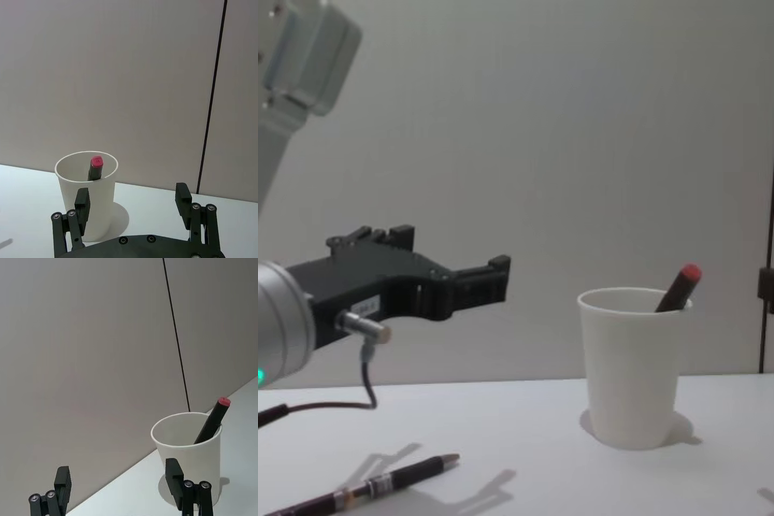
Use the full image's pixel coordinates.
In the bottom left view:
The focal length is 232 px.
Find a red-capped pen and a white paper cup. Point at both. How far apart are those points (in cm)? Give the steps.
Red-capped pen: at (213, 421), depth ≈ 27.7 cm
White paper cup: at (190, 456), depth ≈ 26.5 cm
Gap in the image plane ≈ 5.1 cm
Depth gap = 27.7 - 26.5 = 1.2 cm
Distance = √(gap in the image plane² + depth gap²) = √(5.1² + 1.2²) = 5.2 cm
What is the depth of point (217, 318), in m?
0.52
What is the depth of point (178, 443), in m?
0.34
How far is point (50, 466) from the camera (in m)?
0.34
